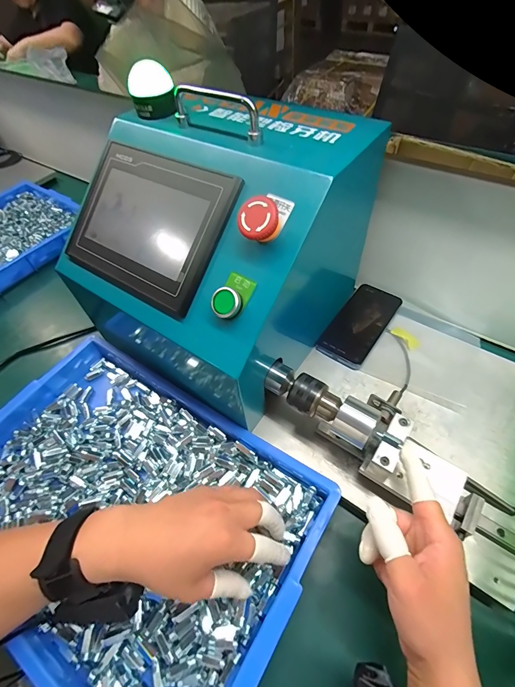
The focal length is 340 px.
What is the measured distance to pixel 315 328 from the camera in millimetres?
547

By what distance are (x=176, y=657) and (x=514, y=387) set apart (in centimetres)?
49.5

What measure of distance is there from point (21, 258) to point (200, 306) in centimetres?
54.9

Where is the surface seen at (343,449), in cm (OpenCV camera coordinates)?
(10.6, 13.1, 41.4)

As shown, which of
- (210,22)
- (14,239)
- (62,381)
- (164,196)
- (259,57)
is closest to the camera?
(164,196)

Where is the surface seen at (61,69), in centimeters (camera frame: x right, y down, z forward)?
(-82.8, -115.8, 142.0)

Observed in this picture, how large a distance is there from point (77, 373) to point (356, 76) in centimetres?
264.8

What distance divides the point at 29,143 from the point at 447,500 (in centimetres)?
134.9

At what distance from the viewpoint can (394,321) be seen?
51.9 centimetres

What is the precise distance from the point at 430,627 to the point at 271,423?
9.57 inches

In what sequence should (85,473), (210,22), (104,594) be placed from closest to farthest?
1. (104,594)
2. (85,473)
3. (210,22)

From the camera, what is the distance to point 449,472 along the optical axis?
35.3 cm

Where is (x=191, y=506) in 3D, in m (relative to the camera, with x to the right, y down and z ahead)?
(-0.060, 0.148, 0.304)

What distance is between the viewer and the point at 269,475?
1.291 ft

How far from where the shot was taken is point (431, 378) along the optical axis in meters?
0.454

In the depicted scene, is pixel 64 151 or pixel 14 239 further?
pixel 64 151

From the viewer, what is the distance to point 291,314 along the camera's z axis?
54.5 cm

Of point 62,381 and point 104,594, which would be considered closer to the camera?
point 104,594

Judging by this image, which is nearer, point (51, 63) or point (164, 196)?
point (164, 196)

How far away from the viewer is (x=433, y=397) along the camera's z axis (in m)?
0.435

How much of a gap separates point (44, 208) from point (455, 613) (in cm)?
100.0

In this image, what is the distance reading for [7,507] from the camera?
411mm

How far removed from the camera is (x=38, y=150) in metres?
1.037
